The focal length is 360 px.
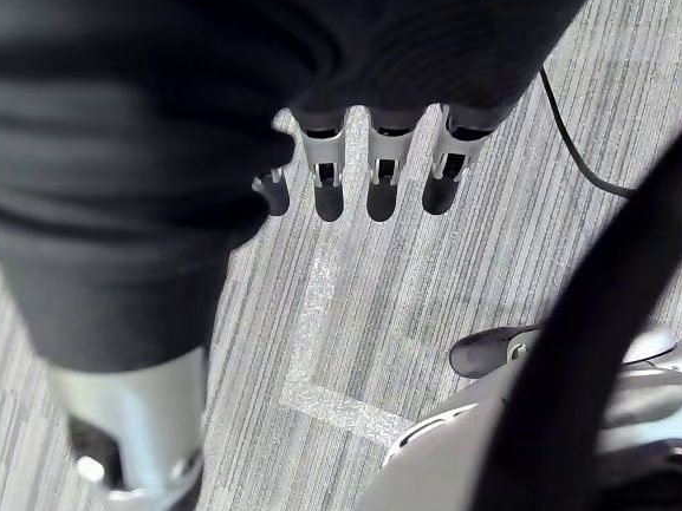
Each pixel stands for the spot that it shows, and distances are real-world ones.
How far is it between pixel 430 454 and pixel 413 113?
14.7 centimetres

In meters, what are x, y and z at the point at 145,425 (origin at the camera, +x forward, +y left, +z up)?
(0.060, 0.034, -0.030)

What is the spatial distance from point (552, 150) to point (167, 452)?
0.70 meters

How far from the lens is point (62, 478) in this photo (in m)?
0.70

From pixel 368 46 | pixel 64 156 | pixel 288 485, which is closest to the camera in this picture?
pixel 64 156

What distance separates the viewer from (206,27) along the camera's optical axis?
47 millimetres

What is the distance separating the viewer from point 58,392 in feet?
0.19

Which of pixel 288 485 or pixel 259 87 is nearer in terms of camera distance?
pixel 259 87

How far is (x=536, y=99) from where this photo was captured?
63.6 cm

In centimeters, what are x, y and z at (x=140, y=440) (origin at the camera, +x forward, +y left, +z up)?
(6.0, 3.6, -3.3)

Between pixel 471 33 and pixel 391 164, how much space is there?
85 mm

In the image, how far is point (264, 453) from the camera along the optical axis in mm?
609

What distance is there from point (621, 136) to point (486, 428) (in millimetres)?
629

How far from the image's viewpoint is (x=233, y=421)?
0.63 m

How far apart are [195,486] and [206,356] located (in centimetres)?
2.9

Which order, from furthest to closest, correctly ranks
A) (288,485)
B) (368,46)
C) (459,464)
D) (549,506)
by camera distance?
(288,485)
(459,464)
(549,506)
(368,46)

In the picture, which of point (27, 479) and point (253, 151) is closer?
point (253, 151)

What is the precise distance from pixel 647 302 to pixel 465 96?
7.7 cm

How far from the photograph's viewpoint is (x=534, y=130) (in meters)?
0.63

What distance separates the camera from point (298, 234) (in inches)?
27.04

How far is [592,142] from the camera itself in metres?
0.59

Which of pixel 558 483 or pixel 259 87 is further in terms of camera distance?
pixel 558 483

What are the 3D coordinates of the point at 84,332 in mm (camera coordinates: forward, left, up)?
(53, 40, -12)
